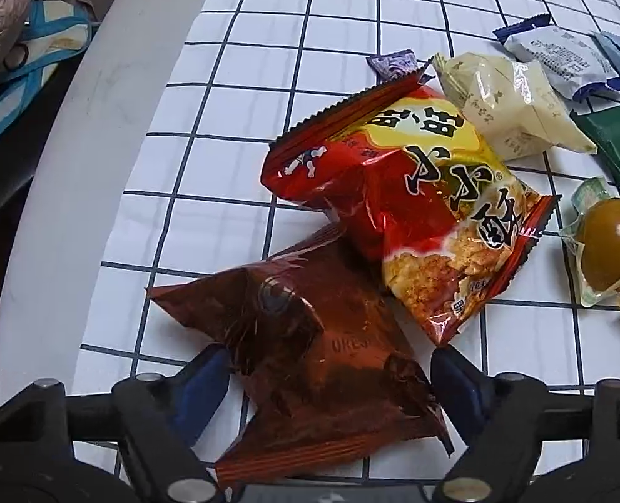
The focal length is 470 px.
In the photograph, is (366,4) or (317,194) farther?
(366,4)

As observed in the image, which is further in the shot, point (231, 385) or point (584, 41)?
point (584, 41)

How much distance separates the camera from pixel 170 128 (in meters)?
0.24

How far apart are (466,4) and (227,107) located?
8.02 inches

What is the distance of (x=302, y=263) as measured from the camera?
0.16 meters

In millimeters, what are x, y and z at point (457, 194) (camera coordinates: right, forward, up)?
(51, 158, 20)

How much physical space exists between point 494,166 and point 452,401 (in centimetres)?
8.4

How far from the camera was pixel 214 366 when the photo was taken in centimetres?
12.9

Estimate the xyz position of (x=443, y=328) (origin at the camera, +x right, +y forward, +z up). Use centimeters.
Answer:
(4.4, 14.7, -2.5)

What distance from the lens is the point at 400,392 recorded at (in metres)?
0.14

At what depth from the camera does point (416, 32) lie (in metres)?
0.28

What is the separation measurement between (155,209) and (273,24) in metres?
0.15

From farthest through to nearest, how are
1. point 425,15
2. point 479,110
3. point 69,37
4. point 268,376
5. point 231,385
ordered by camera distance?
point 69,37 > point 425,15 > point 479,110 > point 231,385 > point 268,376

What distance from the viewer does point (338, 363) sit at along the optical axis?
0.431 feet

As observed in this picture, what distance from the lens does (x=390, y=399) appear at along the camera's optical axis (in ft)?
0.45

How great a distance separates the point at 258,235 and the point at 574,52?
23.9 cm

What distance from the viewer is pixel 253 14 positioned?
288 mm

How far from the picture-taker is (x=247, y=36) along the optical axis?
0.28 meters

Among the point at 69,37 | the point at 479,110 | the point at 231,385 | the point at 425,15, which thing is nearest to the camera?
the point at 231,385

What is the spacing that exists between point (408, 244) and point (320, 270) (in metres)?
0.03

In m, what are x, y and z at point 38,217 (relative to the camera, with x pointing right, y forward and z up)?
(-0.141, 0.213, 0.017)

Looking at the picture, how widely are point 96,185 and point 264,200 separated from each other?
0.292 ft
